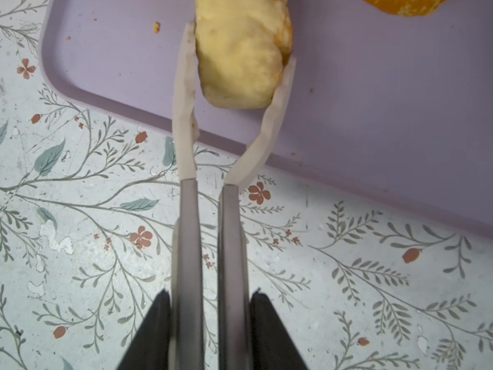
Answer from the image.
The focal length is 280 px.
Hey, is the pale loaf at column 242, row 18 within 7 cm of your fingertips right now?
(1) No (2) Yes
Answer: 1
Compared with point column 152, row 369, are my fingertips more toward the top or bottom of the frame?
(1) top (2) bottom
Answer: 1
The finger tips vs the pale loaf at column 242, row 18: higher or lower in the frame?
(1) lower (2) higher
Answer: 1
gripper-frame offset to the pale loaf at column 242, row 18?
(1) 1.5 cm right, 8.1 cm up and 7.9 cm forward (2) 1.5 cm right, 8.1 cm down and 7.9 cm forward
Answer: 1
